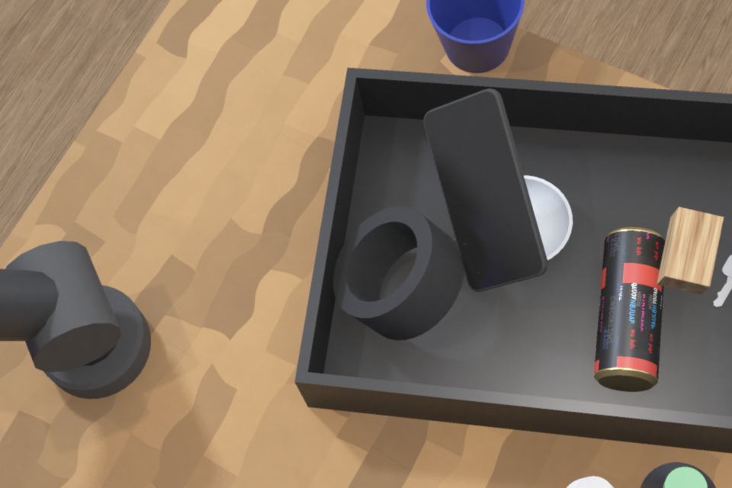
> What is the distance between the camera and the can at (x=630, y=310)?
110 centimetres
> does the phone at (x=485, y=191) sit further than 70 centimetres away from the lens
Yep
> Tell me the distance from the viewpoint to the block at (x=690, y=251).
109 centimetres
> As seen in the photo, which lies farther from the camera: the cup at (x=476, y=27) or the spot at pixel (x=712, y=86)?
The spot at pixel (x=712, y=86)
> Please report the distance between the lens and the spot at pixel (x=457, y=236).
113 centimetres
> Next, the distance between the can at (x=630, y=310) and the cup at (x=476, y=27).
34 centimetres
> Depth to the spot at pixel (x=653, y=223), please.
119 centimetres
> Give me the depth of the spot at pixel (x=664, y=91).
116 centimetres
